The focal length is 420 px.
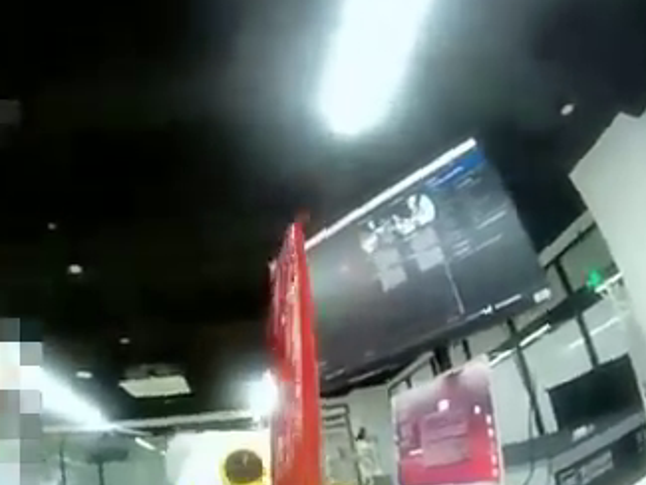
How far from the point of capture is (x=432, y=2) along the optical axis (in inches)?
67.15

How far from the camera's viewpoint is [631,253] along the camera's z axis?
2291 mm

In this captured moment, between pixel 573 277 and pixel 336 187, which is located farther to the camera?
pixel 573 277

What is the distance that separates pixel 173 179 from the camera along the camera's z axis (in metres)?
2.302

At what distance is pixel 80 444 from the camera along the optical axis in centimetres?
414.0

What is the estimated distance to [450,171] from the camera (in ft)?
2.667

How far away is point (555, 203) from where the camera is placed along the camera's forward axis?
127.45 inches

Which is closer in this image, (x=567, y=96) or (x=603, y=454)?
(x=603, y=454)

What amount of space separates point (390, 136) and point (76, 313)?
285.1 centimetres

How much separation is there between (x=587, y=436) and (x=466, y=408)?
197.8 cm

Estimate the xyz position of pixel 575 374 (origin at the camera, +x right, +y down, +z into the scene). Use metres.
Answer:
(2.499, 1.206, 3.441)

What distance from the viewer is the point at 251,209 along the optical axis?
2.656m

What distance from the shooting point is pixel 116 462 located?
4164mm

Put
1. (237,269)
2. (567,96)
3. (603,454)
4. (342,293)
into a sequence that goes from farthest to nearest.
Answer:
1. (237,269)
2. (567,96)
3. (603,454)
4. (342,293)

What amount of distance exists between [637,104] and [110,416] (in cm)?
635.1

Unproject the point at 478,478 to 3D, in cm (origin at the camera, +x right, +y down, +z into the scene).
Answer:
(27.4, 39.4, 60.4)

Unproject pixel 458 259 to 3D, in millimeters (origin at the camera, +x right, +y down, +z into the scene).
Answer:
(252, 28, 759)

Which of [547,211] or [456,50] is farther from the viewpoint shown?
[547,211]

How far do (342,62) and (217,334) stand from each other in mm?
2951

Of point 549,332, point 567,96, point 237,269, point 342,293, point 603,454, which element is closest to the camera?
point 342,293

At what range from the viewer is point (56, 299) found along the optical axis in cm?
289.1

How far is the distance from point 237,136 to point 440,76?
1127mm

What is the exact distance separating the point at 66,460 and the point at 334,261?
16.529 ft
